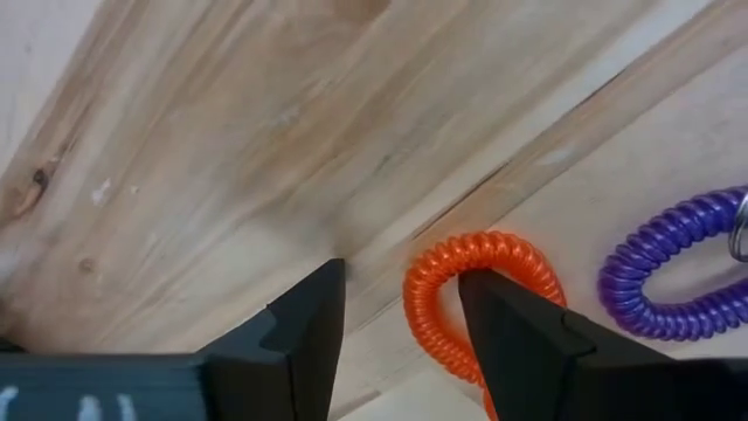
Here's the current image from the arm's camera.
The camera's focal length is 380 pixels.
Question: Which one, up or down in the camera frame, makes the tool point straight at the orange spring keychain? Tell me briefly.
Answer: Up, in the camera frame.

Question: sideways and vertical correction to aim the gripper at the purple coil? Tell me briefly.
Answer: Shift it 71 mm to the right and 22 mm up.

Question: which way to nudge the arm for the orange spring keychain, left or right
Tell me briefly.
Answer: Hmm, right.

